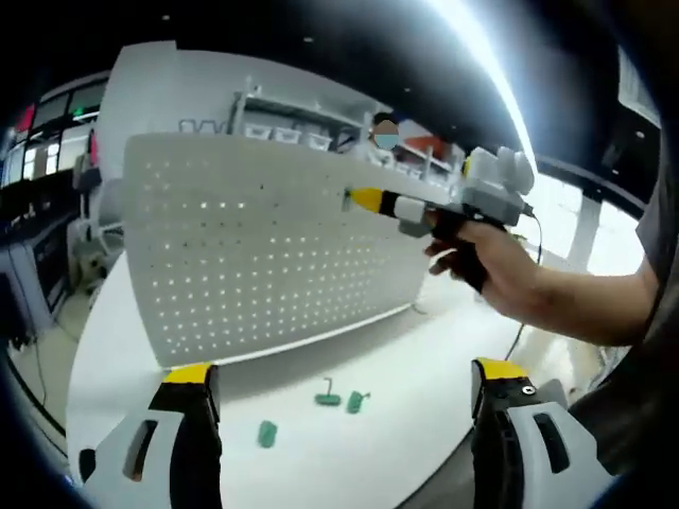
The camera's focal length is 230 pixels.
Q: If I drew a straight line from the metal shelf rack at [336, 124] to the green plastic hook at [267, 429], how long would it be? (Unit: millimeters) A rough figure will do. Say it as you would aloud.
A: three thousand eighty-three millimetres
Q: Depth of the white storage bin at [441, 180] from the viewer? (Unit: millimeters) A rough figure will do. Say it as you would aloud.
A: four thousand three hundred nine millimetres
